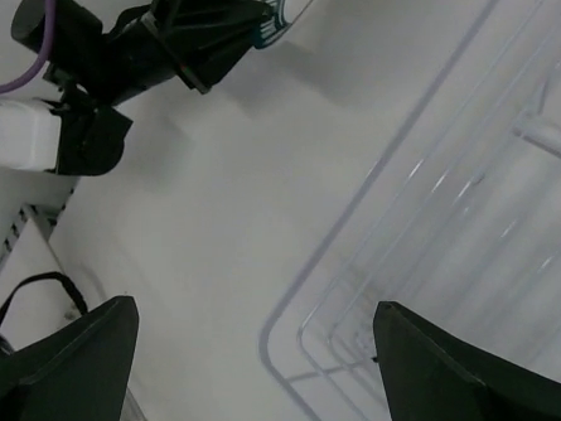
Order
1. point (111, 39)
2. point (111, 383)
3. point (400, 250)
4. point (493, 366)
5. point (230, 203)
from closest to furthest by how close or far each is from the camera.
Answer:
point (493, 366) < point (111, 383) < point (400, 250) < point (111, 39) < point (230, 203)

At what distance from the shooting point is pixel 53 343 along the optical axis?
0.10 meters

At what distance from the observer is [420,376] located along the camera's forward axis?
108mm

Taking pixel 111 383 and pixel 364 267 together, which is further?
pixel 364 267

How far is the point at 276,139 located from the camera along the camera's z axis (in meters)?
0.49

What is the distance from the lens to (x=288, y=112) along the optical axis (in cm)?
48.5

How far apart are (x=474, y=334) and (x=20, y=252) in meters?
0.66

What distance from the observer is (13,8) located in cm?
63.7

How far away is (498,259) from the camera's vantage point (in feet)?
1.13

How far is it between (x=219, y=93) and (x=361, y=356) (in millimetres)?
319

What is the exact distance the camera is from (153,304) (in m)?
0.54

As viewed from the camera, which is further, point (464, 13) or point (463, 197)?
point (464, 13)

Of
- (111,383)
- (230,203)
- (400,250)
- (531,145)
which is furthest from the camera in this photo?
(230,203)

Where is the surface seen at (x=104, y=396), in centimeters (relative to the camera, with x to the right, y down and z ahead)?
(-4.3, 4.5, 11.5)

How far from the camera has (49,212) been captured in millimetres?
797

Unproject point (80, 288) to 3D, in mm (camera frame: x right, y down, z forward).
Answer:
(-264, 102, 637)

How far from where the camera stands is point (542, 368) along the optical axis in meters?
0.31

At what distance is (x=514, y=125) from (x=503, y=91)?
27mm

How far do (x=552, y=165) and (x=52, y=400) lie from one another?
34.3cm

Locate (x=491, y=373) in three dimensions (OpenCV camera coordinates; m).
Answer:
(0.038, 0.030, 0.090)

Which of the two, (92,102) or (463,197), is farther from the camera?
(92,102)

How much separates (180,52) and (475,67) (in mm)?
226

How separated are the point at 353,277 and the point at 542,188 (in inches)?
5.97
